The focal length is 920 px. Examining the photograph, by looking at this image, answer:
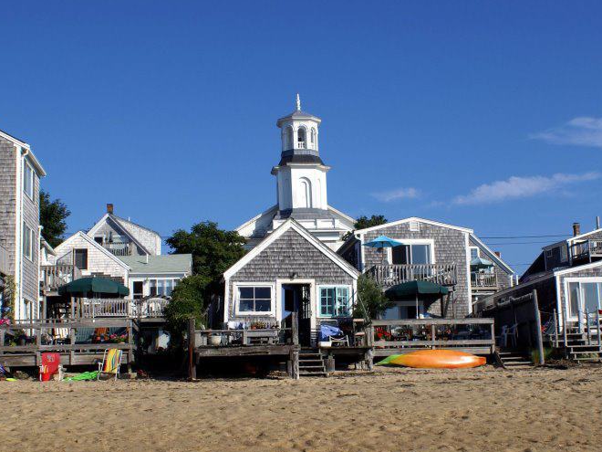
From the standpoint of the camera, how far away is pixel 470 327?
1316 inches

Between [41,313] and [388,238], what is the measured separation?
14.4m

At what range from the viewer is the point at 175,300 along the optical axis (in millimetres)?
35812

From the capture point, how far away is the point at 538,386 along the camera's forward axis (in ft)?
67.9

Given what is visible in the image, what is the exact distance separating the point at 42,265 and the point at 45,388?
1692cm

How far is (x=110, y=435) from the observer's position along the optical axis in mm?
15537

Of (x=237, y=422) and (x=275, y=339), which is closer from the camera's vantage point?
(x=237, y=422)

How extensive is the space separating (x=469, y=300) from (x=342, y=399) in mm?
21243

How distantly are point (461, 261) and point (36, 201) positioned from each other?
17.9 m

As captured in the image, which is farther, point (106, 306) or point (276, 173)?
point (276, 173)

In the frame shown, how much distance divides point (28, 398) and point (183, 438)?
6.05m

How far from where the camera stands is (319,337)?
89.8 ft

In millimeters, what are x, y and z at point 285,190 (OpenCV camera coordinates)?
(-1169, -2603, 67646)

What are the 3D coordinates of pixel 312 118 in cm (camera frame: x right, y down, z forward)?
(84, -797, 6850)

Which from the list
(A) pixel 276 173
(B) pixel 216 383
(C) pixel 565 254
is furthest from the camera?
(A) pixel 276 173

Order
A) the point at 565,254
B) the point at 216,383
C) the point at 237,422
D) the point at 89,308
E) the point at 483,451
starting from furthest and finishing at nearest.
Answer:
1. the point at 565,254
2. the point at 89,308
3. the point at 216,383
4. the point at 237,422
5. the point at 483,451

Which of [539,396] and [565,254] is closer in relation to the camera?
[539,396]

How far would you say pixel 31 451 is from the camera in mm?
14542

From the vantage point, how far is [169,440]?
15093 mm

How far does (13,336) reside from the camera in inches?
1095

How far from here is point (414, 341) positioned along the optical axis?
2859cm

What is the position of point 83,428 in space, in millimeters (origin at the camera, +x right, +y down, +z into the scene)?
(-3787, 3525, 16043)

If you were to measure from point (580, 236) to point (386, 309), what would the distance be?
19.1 metres
